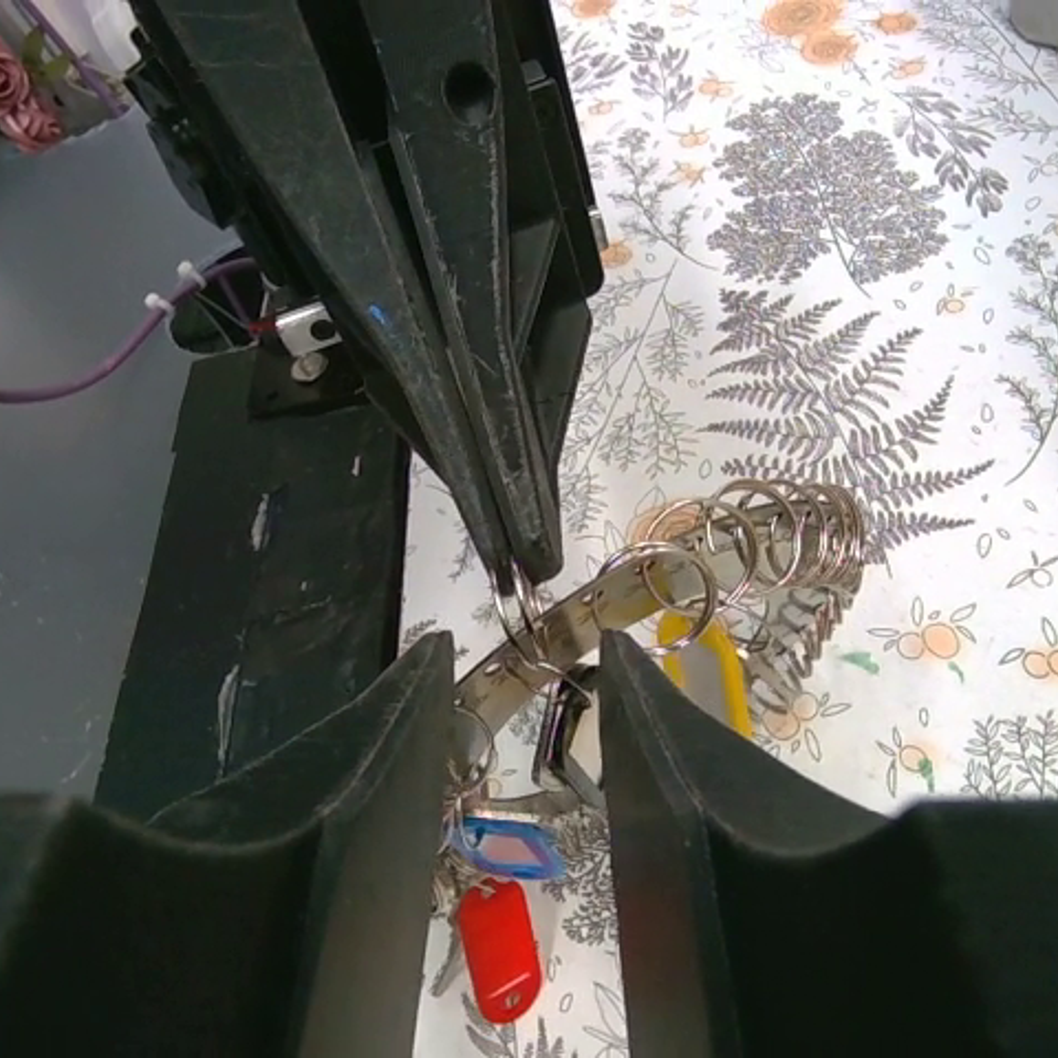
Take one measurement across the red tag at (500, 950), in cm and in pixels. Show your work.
Real span ≈ 2.0 cm
Edge pixels: (467, 958), (534, 943)
Span in the image = sqrt((534 - 467)^2 + (958 - 943)^2) = 69 px
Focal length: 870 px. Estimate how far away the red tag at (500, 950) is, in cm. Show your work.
Depth = focal length * real span / span in the image = 870 * 2.0 / 69 = 25.2 cm
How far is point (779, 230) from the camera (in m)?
0.412
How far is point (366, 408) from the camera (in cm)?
42.3
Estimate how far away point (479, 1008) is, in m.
0.256
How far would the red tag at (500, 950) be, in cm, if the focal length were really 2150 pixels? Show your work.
Depth = focal length * real span / span in the image = 2150 * 2.0 / 69 = 62.3 cm
